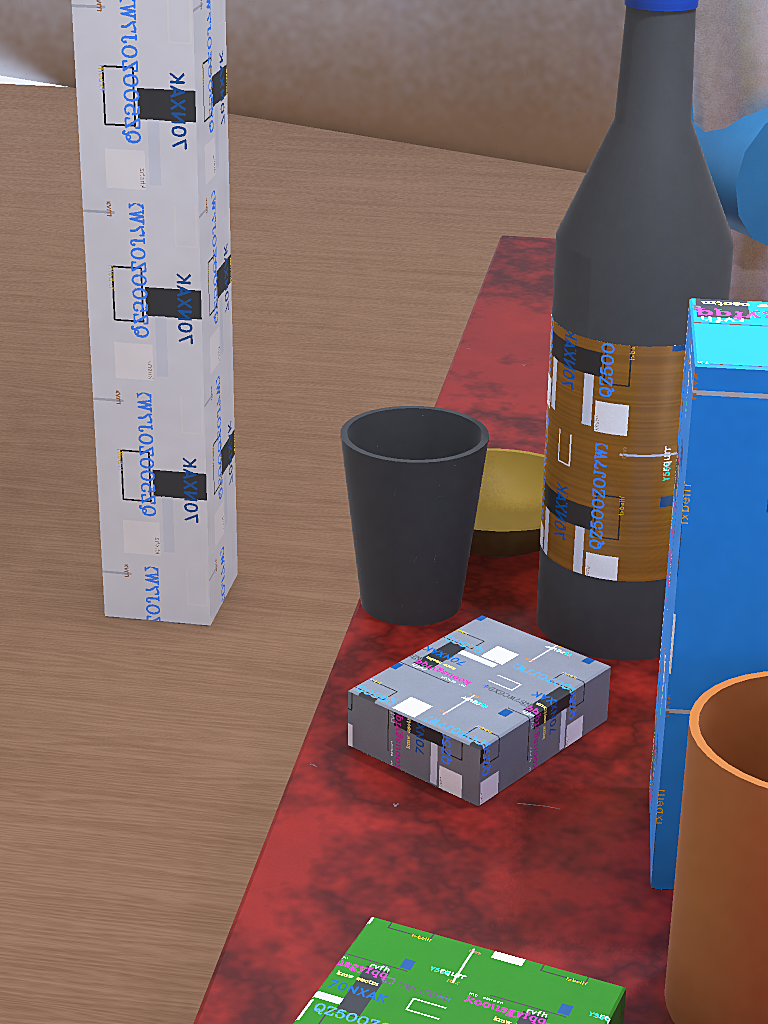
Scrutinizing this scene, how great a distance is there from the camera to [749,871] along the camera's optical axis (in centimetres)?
59.5

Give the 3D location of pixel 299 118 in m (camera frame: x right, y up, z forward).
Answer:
(-0.217, 1.011, 4.963)

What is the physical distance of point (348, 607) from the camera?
2541 mm

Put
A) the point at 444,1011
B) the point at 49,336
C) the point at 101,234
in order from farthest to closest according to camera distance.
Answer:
the point at 49,336, the point at 101,234, the point at 444,1011

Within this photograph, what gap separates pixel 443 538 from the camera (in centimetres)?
87.8

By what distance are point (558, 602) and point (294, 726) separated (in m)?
1.417

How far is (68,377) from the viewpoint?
10.822 ft

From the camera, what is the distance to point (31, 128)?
4.904 metres

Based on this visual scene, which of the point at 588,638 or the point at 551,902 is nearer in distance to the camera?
the point at 551,902

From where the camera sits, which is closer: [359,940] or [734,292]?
[359,940]

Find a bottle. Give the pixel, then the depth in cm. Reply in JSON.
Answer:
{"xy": [626, 347], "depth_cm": 81.0}

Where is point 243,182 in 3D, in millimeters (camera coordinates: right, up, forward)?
(-324, 760, 4458)

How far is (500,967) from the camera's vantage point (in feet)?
2.063

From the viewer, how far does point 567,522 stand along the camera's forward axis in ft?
2.812

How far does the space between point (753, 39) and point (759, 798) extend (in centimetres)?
61.7

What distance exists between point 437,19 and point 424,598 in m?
3.949

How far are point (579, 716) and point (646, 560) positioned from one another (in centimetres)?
8.6

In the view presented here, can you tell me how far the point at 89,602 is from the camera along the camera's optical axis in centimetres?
254.5
